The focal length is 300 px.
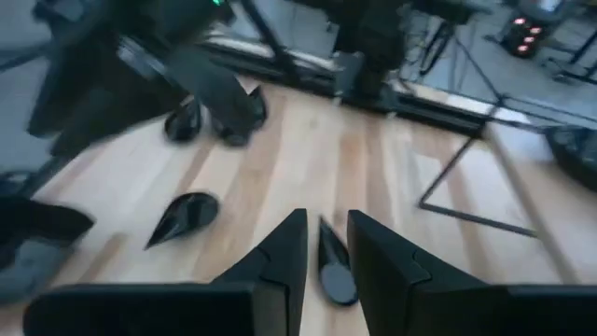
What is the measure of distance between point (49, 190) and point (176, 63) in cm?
26.6

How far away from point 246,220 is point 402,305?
29.4 centimetres

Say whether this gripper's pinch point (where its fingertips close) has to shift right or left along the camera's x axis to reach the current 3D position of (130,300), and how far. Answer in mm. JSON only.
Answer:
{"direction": "left", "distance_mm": 30}

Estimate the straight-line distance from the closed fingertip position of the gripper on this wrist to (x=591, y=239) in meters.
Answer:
0.230

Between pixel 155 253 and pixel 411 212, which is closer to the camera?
pixel 155 253

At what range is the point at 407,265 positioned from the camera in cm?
6.6

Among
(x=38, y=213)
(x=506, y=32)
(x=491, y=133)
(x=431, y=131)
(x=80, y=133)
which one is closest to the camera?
(x=80, y=133)

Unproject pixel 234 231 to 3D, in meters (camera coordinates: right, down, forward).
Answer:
(-0.070, 0.067, 0.331)

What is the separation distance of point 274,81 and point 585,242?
507mm

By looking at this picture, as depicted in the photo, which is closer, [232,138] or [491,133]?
[491,133]

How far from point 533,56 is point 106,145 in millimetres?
4996

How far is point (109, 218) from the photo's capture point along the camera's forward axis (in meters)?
0.310

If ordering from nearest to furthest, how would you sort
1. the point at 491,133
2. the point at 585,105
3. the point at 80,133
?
the point at 80,133
the point at 491,133
the point at 585,105

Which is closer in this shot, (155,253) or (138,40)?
(138,40)

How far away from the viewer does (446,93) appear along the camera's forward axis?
69.0 cm

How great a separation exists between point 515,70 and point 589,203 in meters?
4.199

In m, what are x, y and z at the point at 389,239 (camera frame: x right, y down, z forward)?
(0.024, 0.018, 0.080)

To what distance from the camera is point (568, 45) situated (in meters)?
3.752

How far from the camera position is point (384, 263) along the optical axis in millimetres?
71

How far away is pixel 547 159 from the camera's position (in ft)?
0.948

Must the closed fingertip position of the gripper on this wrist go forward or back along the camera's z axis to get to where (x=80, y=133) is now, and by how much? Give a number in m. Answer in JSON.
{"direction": "forward", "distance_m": 0.077}

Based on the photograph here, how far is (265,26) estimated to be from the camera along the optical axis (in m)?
0.516

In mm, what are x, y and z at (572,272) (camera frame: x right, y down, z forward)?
(176, 65, 193)

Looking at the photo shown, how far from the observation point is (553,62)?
12.344ft

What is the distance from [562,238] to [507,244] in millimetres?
220

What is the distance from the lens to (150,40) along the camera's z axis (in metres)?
0.160

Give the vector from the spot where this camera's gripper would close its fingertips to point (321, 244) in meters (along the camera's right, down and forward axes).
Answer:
(0.014, 0.060, 0.215)
